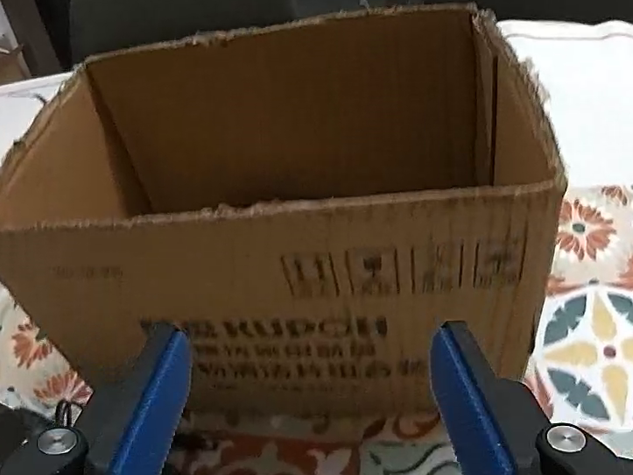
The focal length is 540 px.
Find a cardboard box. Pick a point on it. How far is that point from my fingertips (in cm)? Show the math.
Where the fingertips would meet: at (312, 345), depth ~ 12.9 cm
Cardboard box: at (200, 223), depth ~ 17.0 cm
Ahead = object depth - fingertip depth = 17.0 - 12.9 = 4.1 cm
Right of the fingertips ~ -3.5 cm
Down from the fingertips ~ -2.8 cm
Straight-line distance = sqrt(ahead**2 + right**2 + down**2) = sqrt(4.1**2 + (-3.5)**2 + (-2.8)**2) = 6.1 cm
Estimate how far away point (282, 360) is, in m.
0.224
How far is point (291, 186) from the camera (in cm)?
34.5
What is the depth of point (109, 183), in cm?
31.5
